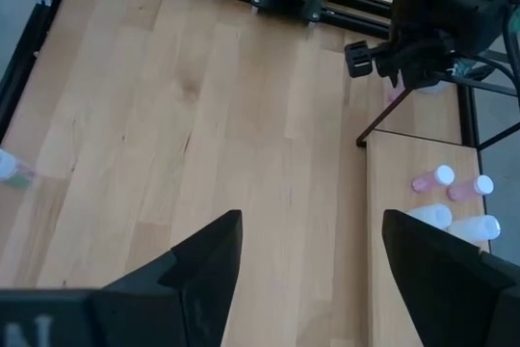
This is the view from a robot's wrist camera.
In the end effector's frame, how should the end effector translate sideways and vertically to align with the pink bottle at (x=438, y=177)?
Move the gripper 20.7 centimeters to the right and 10.2 centimeters down.
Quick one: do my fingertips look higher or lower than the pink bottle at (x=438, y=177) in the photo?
In the photo, the fingertips appear lower than the pink bottle at (x=438, y=177).
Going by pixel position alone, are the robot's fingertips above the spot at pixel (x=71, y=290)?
Yes.
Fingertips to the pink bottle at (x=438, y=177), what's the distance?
The pink bottle at (x=438, y=177) is 37.3 centimeters away.
